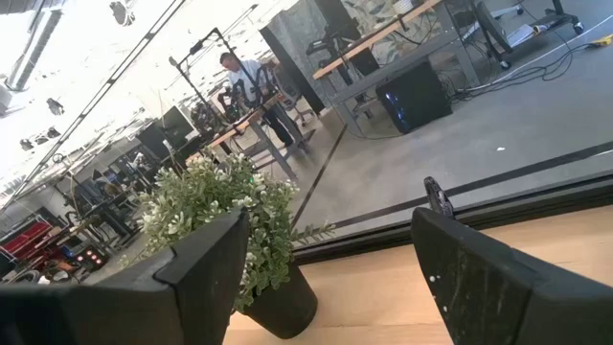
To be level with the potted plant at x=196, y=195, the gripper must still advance 16.2 centimetres.
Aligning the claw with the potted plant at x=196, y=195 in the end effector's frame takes 11.2 centimetres to the left and 6.7 centimetres down.
